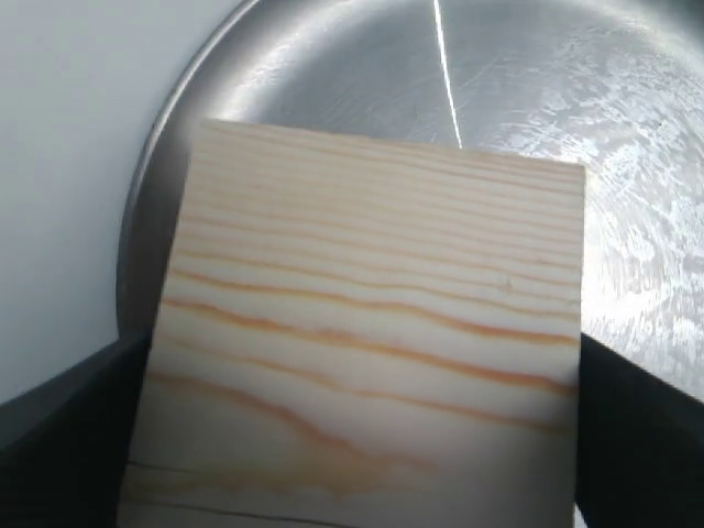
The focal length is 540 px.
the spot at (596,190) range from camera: 20.1 cm.
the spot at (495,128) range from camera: 20.2 cm.
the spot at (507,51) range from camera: 20.3 cm.
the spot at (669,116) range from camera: 20.0 cm.
